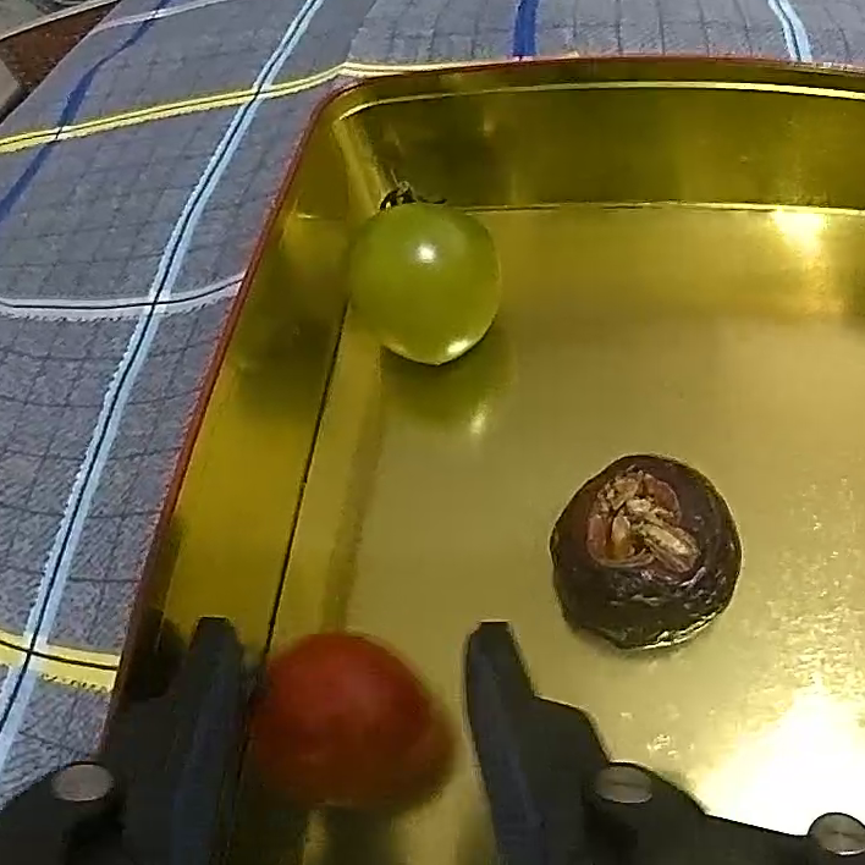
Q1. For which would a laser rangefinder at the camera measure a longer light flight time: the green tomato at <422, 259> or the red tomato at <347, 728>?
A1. the green tomato

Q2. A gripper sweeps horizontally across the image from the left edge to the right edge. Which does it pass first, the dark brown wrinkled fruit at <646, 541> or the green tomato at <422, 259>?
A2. the green tomato

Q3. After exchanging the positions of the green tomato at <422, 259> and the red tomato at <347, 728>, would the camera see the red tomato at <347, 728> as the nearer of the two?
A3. no

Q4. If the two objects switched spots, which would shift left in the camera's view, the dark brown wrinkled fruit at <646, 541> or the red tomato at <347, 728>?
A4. the dark brown wrinkled fruit

